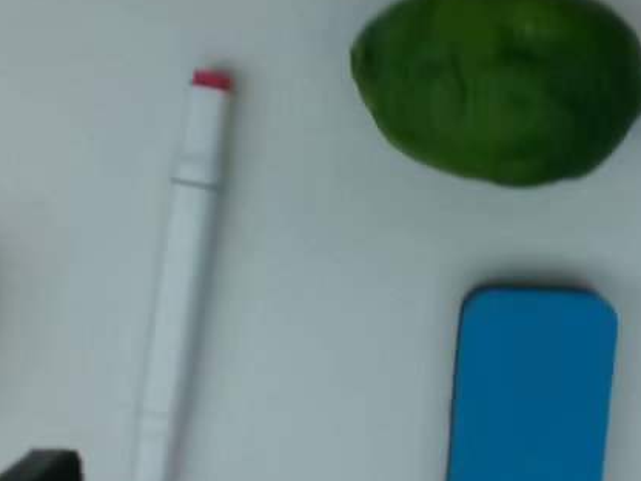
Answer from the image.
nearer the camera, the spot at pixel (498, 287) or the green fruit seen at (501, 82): the green fruit seen at (501, 82)
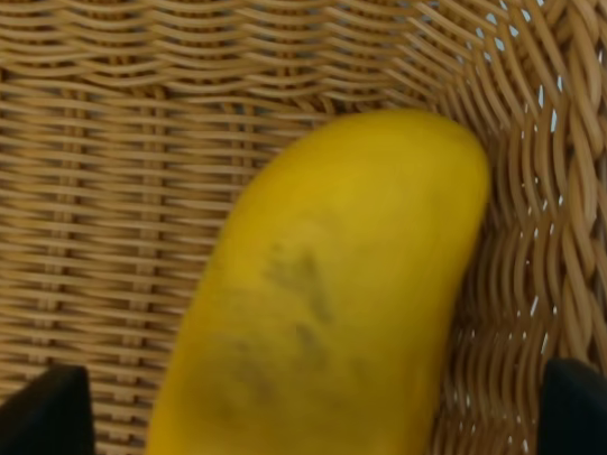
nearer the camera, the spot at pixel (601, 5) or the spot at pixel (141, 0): the spot at pixel (601, 5)
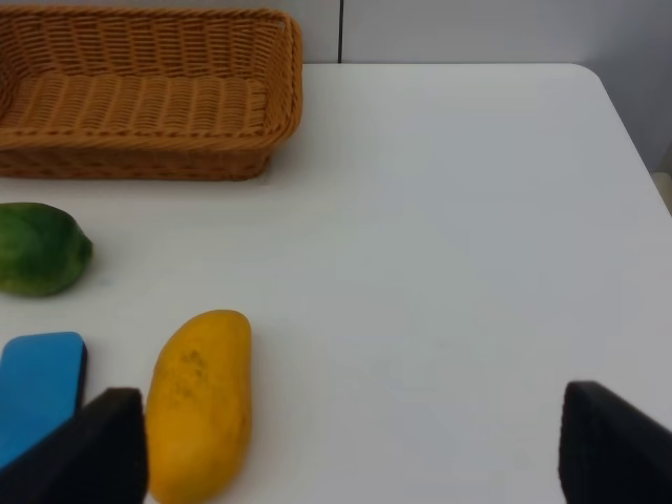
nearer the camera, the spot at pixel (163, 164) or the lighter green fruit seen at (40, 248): the lighter green fruit seen at (40, 248)
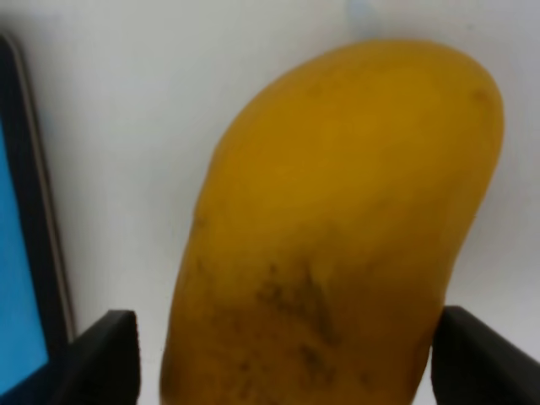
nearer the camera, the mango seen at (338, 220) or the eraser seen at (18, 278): the mango
